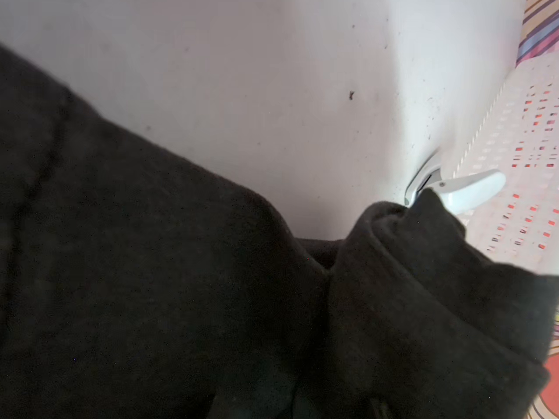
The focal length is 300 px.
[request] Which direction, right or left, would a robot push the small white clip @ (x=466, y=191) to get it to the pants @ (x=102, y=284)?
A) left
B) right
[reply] A)
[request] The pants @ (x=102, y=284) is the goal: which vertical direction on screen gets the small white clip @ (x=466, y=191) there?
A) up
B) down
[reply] B)
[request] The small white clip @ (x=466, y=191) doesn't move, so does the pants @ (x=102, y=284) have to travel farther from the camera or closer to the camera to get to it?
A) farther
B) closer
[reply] A)
